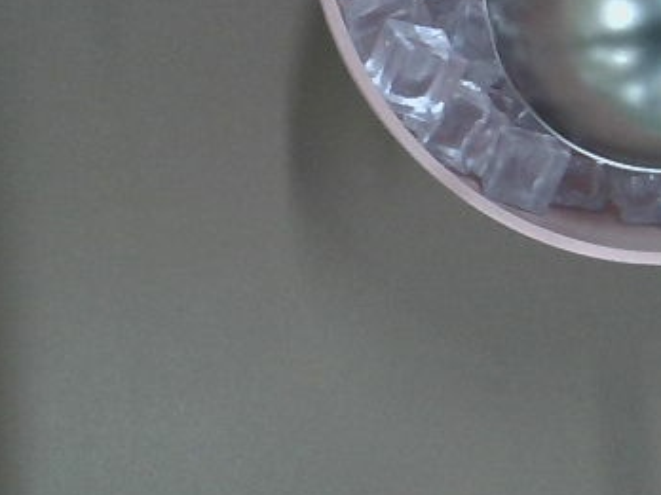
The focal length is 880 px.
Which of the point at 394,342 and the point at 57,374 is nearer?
the point at 57,374

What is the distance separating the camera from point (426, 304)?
34.3cm

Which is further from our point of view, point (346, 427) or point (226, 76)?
point (346, 427)

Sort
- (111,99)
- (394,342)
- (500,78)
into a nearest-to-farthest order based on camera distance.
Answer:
(500,78), (111,99), (394,342)

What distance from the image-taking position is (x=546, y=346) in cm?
35.3

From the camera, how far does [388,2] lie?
0.26 m

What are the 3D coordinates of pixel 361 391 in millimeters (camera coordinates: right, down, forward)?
(11, 54, 342)

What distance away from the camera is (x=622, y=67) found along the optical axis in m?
0.25

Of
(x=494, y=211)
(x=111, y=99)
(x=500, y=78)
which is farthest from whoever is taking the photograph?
(x=111, y=99)

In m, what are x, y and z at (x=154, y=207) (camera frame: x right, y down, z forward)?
(-0.065, -0.015, 0.320)

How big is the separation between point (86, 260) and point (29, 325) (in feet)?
0.10

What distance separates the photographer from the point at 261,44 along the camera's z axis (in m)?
0.32

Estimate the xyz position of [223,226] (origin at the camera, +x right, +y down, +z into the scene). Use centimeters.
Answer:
(-4.0, -0.8, 32.6)

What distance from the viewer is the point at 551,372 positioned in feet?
1.16

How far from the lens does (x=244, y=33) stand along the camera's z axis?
1.046 feet

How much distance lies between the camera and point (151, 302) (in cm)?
32.4

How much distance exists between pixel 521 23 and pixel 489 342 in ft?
0.44

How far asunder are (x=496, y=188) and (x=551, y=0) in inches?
2.24

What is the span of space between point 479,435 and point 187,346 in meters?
0.12

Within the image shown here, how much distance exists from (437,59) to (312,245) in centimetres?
9.5

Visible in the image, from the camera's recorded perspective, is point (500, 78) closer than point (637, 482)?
Yes

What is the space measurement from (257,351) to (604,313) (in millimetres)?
135

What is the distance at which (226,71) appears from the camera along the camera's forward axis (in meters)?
0.32
